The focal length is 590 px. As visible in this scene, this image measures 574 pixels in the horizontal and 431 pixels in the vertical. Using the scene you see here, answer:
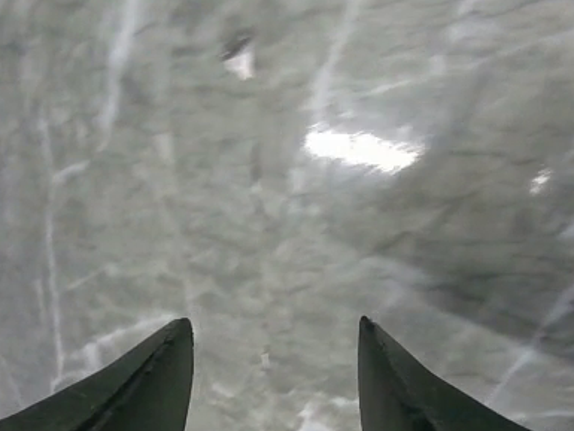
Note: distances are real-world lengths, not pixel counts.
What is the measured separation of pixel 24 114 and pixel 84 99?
0.143ft

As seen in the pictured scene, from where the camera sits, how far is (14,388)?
37.8cm

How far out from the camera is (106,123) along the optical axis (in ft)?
0.697

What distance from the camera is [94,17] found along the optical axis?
196 mm

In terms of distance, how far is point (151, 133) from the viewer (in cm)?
20.0

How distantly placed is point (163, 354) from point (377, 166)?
0.072 m

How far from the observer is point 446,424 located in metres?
0.081

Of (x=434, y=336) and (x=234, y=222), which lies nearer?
(x=434, y=336)

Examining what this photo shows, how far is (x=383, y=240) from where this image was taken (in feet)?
0.521

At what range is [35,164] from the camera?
0.253 meters

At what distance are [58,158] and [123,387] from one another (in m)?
0.165

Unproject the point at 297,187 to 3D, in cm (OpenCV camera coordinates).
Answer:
(0.3, -0.8, 17.0)

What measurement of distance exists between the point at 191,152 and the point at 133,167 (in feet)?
0.108

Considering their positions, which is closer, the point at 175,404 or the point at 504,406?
the point at 175,404

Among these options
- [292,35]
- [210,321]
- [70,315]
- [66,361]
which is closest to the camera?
[292,35]

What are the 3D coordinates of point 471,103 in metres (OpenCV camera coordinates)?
(0.041, -0.025, 0.131)

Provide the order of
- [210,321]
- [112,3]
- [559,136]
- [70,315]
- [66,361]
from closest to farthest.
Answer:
[559,136] → [112,3] → [210,321] → [70,315] → [66,361]

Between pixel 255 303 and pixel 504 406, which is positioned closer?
pixel 504 406

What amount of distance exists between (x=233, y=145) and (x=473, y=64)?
0.077 meters

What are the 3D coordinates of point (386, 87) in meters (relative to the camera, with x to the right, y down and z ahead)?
(0.024, -0.030, 0.142)

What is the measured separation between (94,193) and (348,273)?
4.58 inches

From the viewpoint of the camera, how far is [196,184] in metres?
0.196

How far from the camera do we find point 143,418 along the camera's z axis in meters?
0.101
